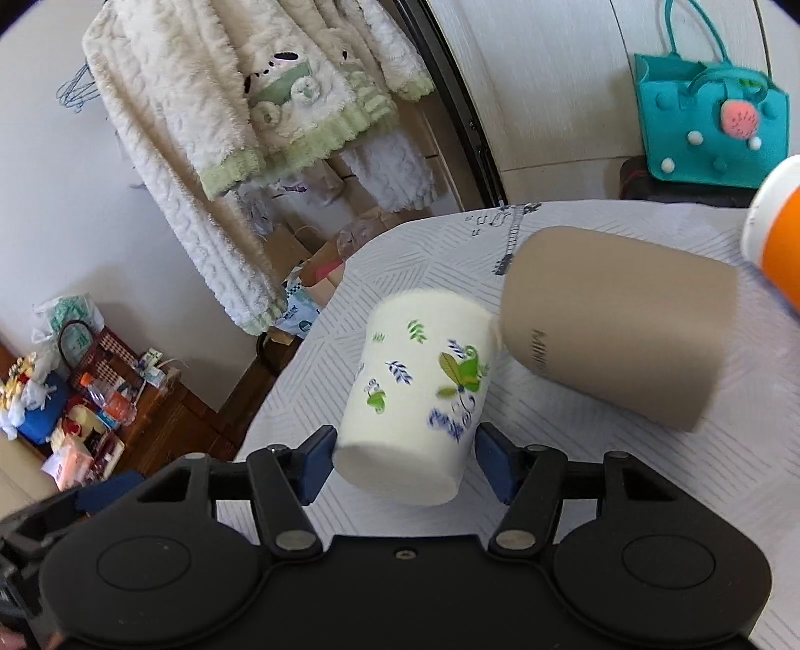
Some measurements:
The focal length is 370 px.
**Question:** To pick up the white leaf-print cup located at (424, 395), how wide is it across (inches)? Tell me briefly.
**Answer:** The white leaf-print cup located at (424, 395) measures 1.8 inches across.

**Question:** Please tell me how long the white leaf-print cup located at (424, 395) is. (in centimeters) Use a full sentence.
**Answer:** In real life, the white leaf-print cup located at (424, 395) is about 8.1 centimeters long.

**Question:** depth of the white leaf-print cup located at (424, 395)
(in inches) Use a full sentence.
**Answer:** Along the camera's viewing axis, the white leaf-print cup located at (424, 395) is 4.7 inches out.

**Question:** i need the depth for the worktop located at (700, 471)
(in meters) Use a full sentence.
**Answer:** The range from the camera to the worktop located at (700, 471) is 0.122 meters.

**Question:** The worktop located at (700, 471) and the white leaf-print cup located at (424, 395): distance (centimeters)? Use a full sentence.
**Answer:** The direct distance between the worktop located at (700, 471) and the white leaf-print cup located at (424, 395) works out to 13.4 centimeters.

